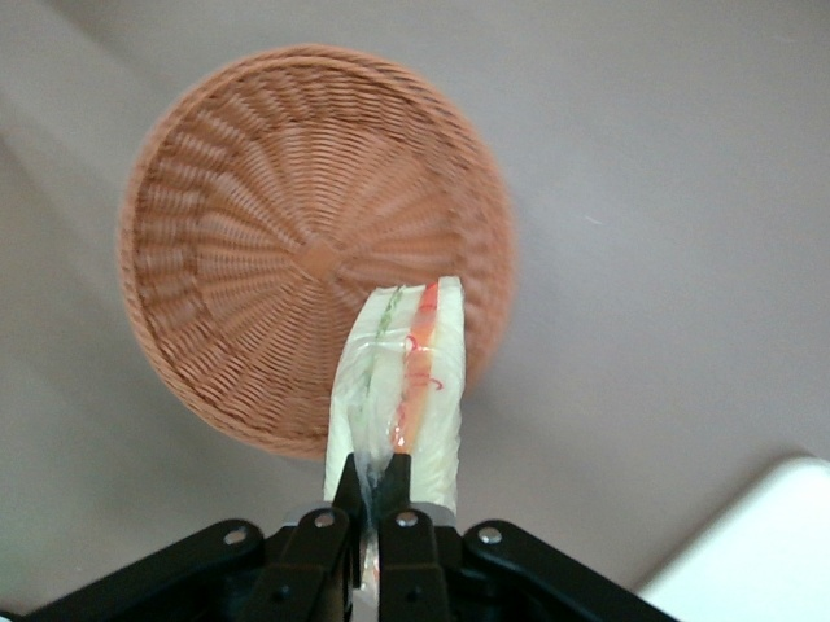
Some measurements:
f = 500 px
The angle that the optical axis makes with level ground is 81 degrees.
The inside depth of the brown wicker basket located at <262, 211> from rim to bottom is 43mm.
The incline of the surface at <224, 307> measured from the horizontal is 4 degrees.
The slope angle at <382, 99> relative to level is 61 degrees.
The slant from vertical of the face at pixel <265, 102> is 37 degrees.
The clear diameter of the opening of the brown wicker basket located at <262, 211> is 271mm.
